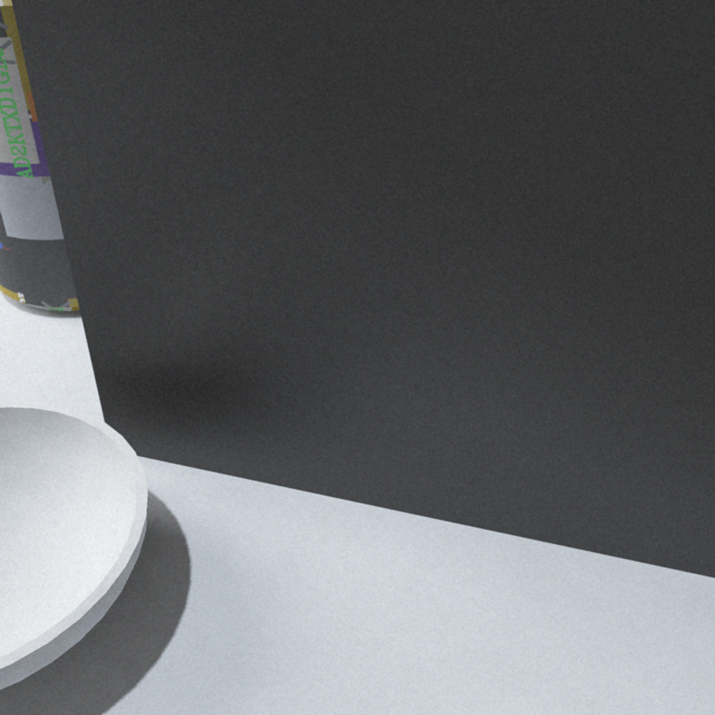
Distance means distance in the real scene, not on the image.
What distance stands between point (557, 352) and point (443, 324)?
31 millimetres

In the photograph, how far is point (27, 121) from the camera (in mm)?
276

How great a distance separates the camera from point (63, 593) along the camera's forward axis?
0.217 metres

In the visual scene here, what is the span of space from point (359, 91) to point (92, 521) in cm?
15.2

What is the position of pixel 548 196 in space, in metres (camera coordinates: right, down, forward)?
(0.044, -0.037, 0.175)

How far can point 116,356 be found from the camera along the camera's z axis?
240 millimetres

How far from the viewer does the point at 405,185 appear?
18.2cm

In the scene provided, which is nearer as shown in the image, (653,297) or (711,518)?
(653,297)

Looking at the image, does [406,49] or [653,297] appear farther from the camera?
[653,297]

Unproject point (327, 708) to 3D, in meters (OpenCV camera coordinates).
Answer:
(-0.008, 0.092, 0.198)

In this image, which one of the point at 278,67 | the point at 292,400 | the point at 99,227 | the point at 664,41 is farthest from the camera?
the point at 292,400

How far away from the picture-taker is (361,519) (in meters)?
0.249

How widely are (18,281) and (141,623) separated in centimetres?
17.2

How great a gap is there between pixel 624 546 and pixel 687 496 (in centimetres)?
2.9

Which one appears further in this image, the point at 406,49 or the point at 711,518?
the point at 711,518

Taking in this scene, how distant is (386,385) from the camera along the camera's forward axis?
221 millimetres

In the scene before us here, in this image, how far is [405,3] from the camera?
6.20 inches

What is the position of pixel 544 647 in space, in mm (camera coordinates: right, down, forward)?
(53, 83, 215)

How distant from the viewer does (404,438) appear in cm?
23.2

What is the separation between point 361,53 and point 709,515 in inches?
6.41

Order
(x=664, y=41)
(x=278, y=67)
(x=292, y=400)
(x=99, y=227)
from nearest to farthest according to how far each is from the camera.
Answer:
(x=664, y=41)
(x=278, y=67)
(x=99, y=227)
(x=292, y=400)

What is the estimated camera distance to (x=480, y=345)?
20.5 cm

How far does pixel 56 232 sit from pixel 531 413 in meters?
0.204
